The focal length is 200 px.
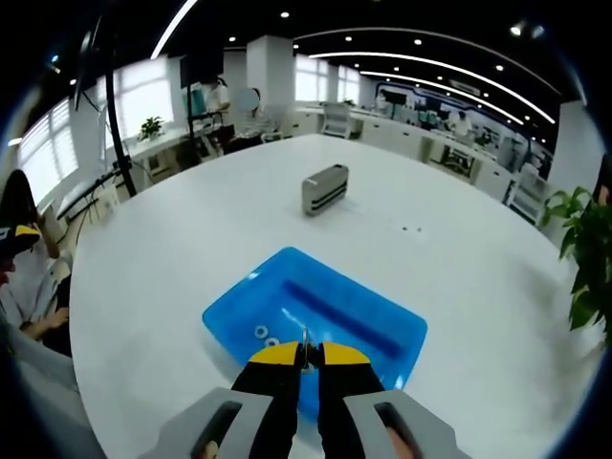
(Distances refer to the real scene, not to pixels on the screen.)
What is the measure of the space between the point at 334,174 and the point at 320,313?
0.24m

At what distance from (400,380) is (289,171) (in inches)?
20.53

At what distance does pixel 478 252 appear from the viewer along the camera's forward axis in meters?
0.30

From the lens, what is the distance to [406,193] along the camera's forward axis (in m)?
0.46

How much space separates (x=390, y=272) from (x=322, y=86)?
6.04 meters

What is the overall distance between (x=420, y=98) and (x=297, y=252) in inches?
226.05

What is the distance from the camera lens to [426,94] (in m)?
3.39

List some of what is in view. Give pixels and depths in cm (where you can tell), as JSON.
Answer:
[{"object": "white table", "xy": [173, 249], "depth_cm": 28.6}, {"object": "potted plant", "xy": [585, 252]}, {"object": "blue container", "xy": [375, 326], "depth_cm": 18.7}]

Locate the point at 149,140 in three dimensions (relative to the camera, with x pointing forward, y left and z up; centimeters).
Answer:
(182.1, 214.0, 142.4)

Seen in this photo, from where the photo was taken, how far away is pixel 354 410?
44 millimetres

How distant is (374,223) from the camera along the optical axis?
0.35 m

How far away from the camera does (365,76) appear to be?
454.4 centimetres

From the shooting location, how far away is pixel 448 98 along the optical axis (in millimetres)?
3041

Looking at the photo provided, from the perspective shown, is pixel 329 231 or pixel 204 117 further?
pixel 204 117

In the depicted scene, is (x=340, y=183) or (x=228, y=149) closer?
(x=340, y=183)

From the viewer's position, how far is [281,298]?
22.7cm

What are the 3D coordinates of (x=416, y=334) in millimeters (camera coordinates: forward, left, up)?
(150, -97, -80)

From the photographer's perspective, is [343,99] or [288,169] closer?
[288,169]
